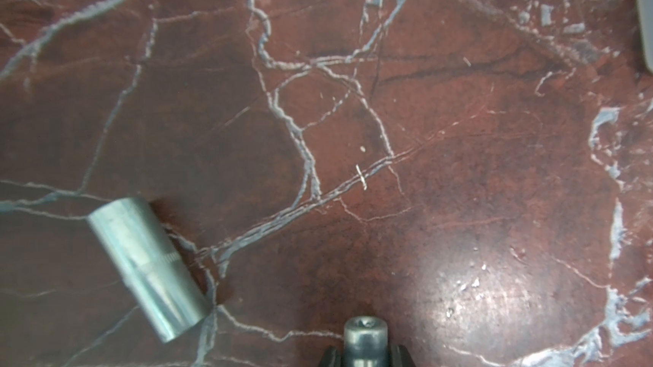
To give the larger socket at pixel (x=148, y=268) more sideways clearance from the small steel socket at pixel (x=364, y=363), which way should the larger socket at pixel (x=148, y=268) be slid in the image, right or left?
left
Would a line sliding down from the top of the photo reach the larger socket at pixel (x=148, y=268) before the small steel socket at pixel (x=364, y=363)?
yes
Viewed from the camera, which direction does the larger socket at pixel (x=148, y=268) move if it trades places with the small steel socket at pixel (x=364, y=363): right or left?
right
